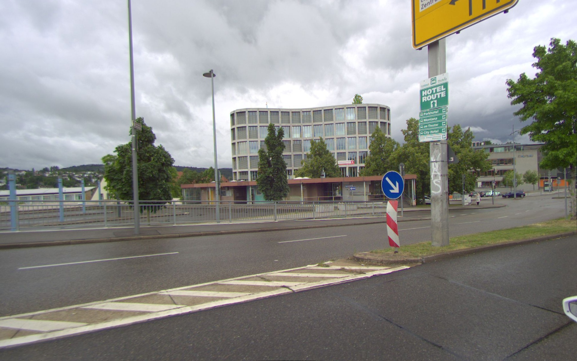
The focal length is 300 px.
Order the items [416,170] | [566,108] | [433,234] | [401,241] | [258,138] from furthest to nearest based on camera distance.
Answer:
1. [258,138]
2. [416,170]
3. [566,108]
4. [401,241]
5. [433,234]

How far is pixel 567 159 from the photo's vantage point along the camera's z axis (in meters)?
12.6

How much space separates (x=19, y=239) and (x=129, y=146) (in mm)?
3887

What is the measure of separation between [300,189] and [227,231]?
80.0 feet

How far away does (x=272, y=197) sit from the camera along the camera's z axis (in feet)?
51.9

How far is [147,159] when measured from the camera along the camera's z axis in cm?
1371

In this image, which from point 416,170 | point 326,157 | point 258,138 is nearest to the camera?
point 416,170

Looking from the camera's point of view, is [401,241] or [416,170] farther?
[416,170]

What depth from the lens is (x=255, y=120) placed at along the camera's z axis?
74803 millimetres

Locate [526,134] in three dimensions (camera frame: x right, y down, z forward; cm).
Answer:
(1142, -224, 1432)

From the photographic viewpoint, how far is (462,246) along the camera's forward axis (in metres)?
6.68

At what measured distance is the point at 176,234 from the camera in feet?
34.1

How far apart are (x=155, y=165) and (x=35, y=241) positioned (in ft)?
16.5

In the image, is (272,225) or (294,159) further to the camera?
(294,159)

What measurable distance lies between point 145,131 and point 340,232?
9.07m

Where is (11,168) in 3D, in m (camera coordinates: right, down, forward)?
(-18.66, -0.94, 19.75)

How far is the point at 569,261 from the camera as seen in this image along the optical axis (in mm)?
5981

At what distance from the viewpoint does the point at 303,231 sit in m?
11.4

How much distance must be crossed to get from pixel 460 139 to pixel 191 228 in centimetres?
4262

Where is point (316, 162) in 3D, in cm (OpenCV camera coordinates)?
(403, -301, 4569)

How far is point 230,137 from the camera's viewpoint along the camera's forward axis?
7775cm

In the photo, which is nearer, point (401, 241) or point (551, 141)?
point (401, 241)

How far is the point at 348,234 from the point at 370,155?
128 feet
